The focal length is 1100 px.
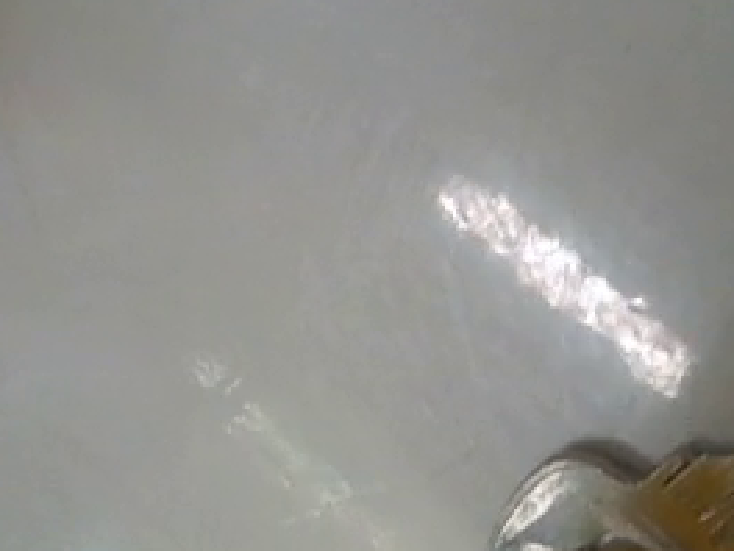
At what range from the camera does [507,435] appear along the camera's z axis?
98 millimetres

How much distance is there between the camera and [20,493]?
0.158 m

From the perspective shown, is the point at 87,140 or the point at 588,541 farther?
the point at 87,140

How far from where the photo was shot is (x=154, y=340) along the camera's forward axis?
12.8 cm

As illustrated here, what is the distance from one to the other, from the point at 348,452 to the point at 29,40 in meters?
0.057

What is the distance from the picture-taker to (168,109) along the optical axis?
0.381 ft

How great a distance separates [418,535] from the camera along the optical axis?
10.9 centimetres

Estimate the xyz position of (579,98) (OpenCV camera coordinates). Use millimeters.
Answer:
(17, -13, 85)

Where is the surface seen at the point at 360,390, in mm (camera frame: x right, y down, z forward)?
(-1, 12, 109)

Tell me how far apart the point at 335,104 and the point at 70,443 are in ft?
0.223

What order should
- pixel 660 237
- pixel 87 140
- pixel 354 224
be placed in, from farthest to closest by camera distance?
1. pixel 87 140
2. pixel 354 224
3. pixel 660 237

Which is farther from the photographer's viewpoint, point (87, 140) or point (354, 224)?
point (87, 140)

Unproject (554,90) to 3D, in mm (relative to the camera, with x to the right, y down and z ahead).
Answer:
(15, -14, 86)

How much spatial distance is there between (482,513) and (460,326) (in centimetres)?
1.9

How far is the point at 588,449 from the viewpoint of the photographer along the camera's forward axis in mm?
93

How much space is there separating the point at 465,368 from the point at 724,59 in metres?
0.037

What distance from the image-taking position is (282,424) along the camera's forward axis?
4.65 inches

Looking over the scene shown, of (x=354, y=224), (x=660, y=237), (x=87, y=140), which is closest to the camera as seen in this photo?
(x=660, y=237)

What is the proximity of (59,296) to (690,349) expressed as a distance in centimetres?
8.2

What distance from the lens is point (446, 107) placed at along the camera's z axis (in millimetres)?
94

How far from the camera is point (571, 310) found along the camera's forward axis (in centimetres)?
9.0
